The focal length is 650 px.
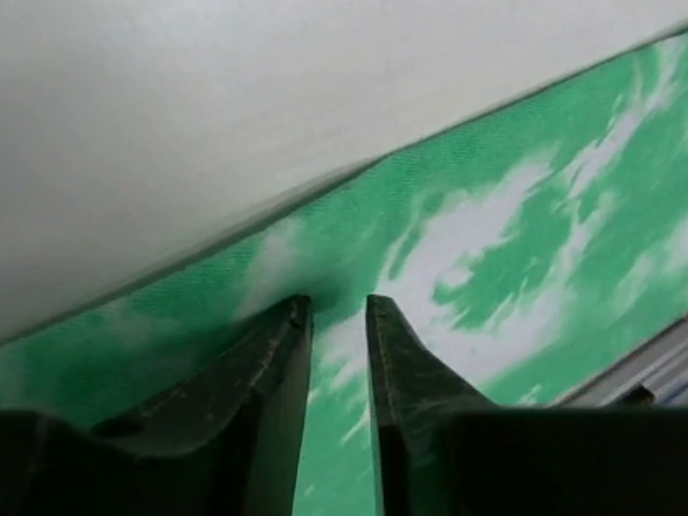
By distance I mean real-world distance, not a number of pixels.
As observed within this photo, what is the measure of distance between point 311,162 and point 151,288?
0.039m

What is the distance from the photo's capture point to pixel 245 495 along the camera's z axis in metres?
0.072

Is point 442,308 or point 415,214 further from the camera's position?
point 442,308

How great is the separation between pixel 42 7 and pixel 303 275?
0.254 ft

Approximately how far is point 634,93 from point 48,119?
0.507 feet

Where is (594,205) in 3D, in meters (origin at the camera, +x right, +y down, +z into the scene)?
(0.081, -0.017, 0.208)

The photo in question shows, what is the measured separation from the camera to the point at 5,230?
3.97 inches

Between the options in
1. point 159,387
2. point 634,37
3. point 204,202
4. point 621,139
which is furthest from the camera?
point 621,139

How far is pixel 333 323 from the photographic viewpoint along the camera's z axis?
0.163 metres

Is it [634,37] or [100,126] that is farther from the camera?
[634,37]

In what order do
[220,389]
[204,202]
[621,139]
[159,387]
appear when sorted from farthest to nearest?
[621,139] → [159,387] → [204,202] → [220,389]

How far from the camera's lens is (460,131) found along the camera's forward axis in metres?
0.148

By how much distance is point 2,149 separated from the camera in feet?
0.307

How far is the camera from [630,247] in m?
0.247

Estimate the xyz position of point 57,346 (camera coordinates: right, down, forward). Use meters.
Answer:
(-0.052, 0.016, 0.119)

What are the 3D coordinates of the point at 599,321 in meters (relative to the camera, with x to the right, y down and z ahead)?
(0.109, 0.027, 0.276)

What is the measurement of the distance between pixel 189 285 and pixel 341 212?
3.6 centimetres

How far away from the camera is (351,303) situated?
0.534 feet

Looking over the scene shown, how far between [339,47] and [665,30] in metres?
0.108

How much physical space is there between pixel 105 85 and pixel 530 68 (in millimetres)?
97

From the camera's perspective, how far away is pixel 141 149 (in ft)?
0.346

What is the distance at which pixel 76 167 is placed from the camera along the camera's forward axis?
101 millimetres

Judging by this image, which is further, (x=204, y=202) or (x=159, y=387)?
(x=159, y=387)
